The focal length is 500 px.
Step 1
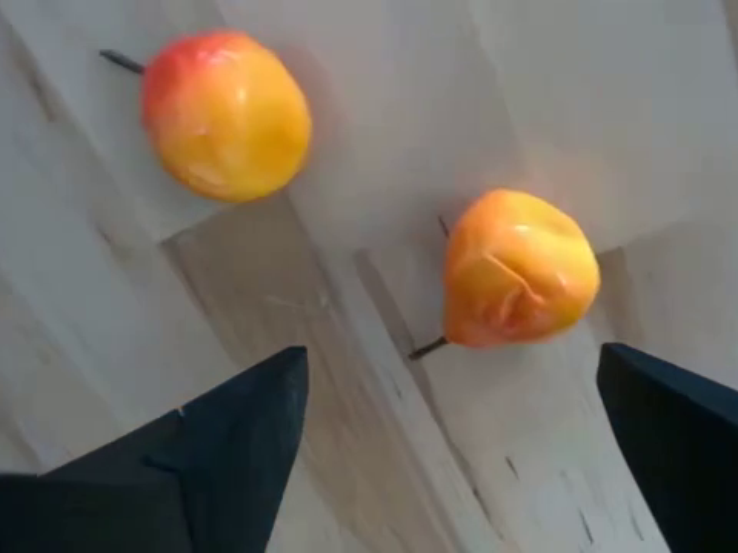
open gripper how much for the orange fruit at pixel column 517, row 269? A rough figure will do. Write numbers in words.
three centimetres
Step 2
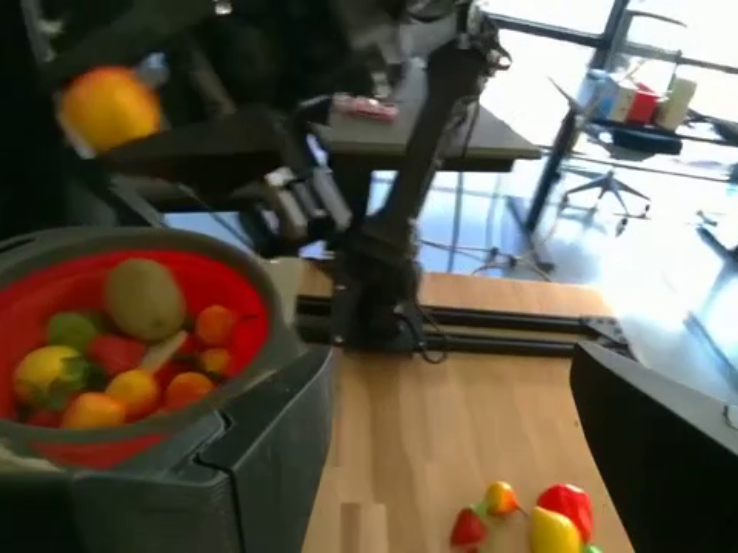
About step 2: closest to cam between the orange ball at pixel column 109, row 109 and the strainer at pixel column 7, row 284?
the orange ball
